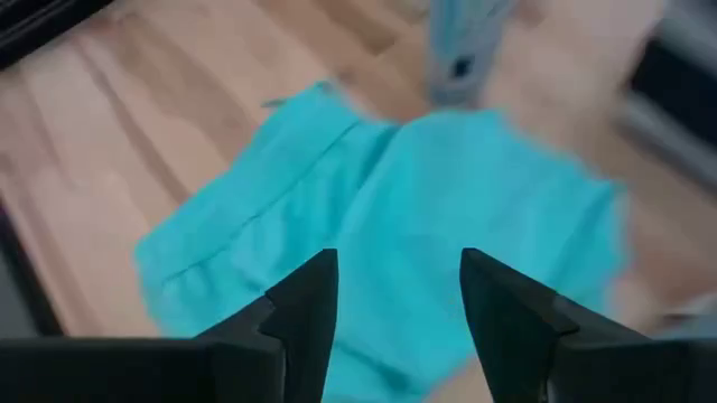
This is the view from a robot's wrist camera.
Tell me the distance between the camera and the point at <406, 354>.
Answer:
Roughly 20.8 centimetres.
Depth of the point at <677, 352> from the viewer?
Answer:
Roughly 3.9 centimetres.
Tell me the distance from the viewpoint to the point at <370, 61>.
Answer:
Roughly 36.6 centimetres.
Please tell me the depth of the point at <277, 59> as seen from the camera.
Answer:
Roughly 37.8 centimetres.
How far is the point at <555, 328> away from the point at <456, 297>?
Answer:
Roughly 15.3 centimetres.
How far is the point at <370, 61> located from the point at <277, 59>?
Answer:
Roughly 9.9 centimetres.
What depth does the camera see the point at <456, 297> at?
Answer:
Roughly 20.8 centimetres.
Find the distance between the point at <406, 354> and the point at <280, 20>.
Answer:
Roughly 36.6 centimetres.
